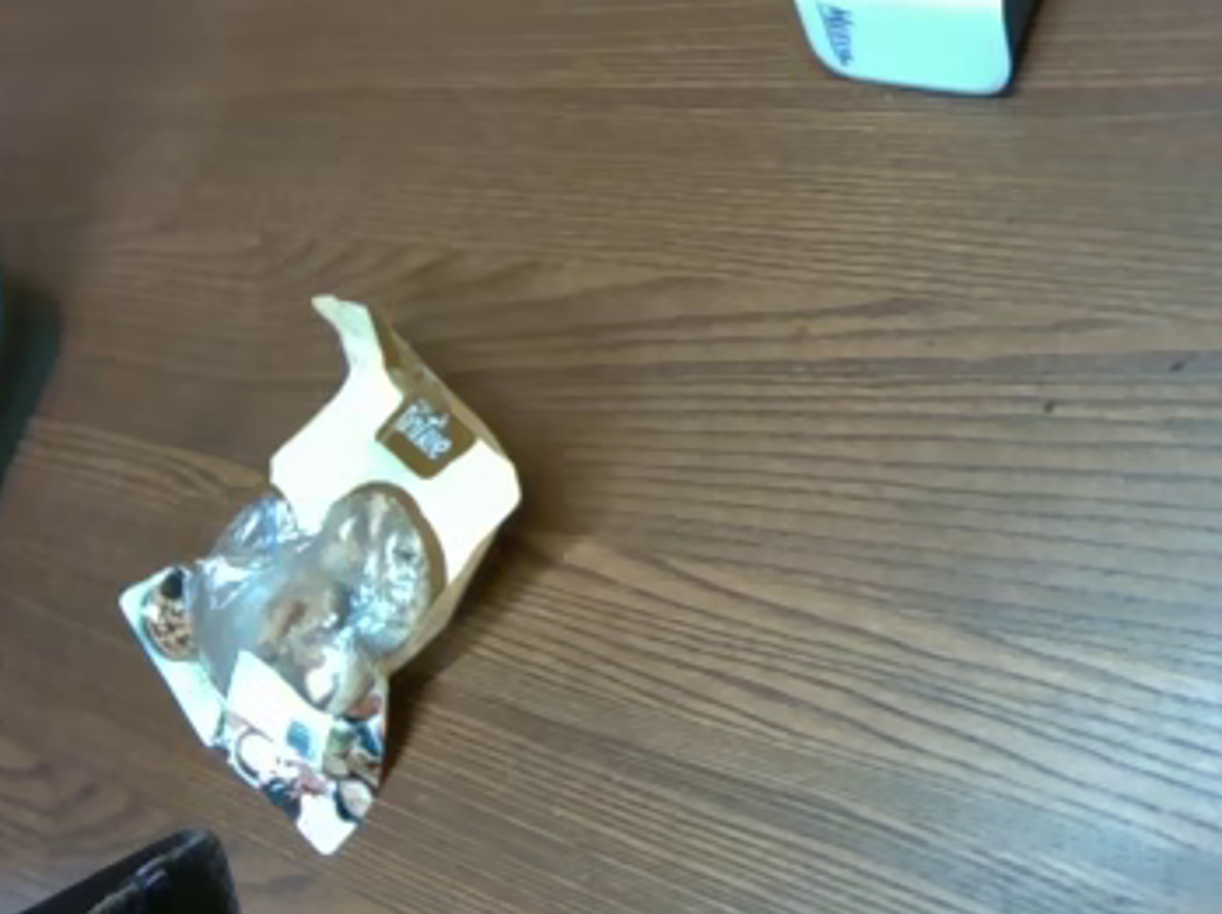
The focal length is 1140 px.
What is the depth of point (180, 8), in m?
0.697
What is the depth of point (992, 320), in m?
0.431
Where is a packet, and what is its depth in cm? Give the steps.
Location: (278, 625)
Opposite edges: (213, 751), (447, 393)
Size in the image = √((447 - 213)² + (751 - 393)²) = 428 px
Actual size ≈ 18.0 cm
Distance = focal length · actual size / size in the image = 1140 · 18.0 / 428 = 47.9 cm
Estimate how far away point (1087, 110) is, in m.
0.442
